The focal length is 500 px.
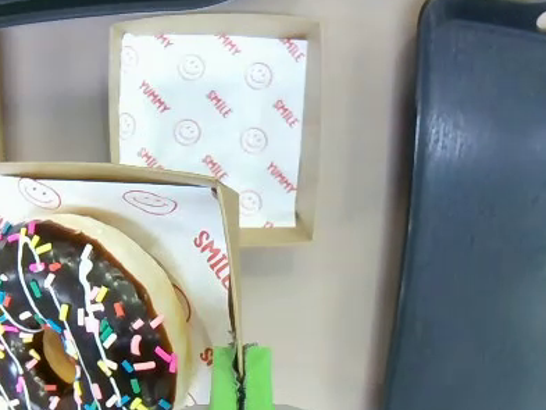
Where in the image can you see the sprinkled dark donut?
(71,334)

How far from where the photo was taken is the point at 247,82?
12.96 inches

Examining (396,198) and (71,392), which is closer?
(71,392)

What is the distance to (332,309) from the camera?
379 mm

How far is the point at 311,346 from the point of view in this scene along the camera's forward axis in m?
0.387

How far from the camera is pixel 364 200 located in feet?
1.175

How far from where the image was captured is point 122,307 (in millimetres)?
139

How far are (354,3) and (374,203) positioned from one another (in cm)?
14.1

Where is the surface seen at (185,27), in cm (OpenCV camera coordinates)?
(-5.6, -11.9, 32.0)

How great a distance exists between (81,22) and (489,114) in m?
0.294

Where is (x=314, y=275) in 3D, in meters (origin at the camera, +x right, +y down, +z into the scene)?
(0.031, 0.052, 0.371)

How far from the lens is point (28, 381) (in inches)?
6.13

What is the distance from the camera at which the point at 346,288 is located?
1.231ft

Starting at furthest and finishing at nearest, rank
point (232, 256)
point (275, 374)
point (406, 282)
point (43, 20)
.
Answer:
1. point (275, 374)
2. point (406, 282)
3. point (43, 20)
4. point (232, 256)

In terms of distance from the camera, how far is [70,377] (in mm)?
155

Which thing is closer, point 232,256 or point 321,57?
point 232,256

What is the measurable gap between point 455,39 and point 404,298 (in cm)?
18.9

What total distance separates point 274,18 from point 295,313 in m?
0.215
